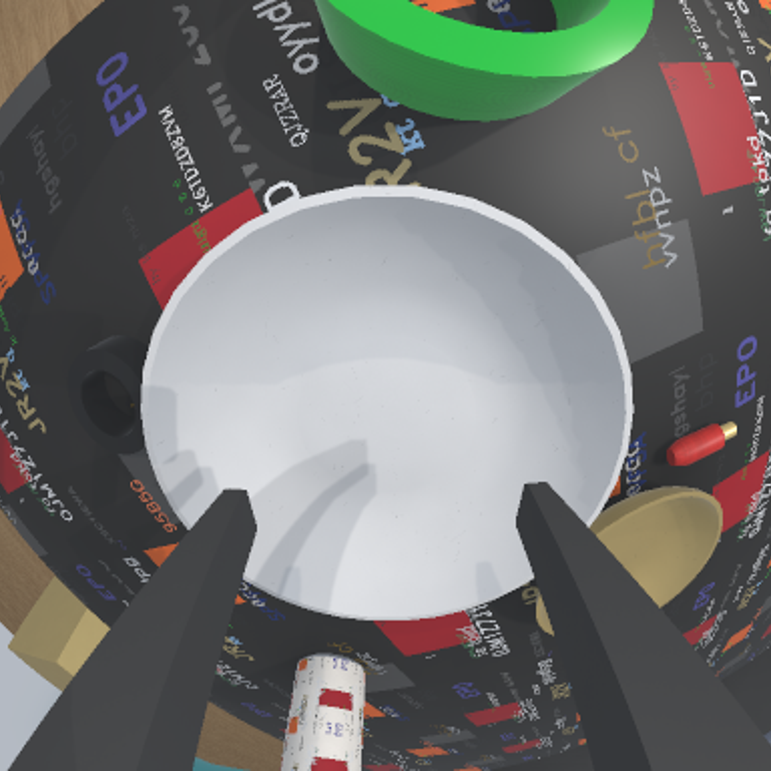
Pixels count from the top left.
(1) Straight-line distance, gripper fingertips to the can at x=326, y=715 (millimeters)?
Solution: The gap between the jaw tips and the can at x=326, y=715 is about 211 mm.
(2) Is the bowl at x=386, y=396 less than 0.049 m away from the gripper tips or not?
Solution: Nope.
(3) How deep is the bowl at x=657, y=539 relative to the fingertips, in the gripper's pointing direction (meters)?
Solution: Ignoring sideways offset, the bowl at x=657, y=539 is ahead of the fingertips along the approach axis by 0.057 m.
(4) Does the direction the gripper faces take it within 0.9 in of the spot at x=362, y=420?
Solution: Yep.
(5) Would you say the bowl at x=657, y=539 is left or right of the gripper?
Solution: To line up with the bowl at x=657, y=539, the gripper must shift right.
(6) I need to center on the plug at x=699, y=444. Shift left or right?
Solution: The lateral correction needed for the plug at x=699, y=444 is to the right.
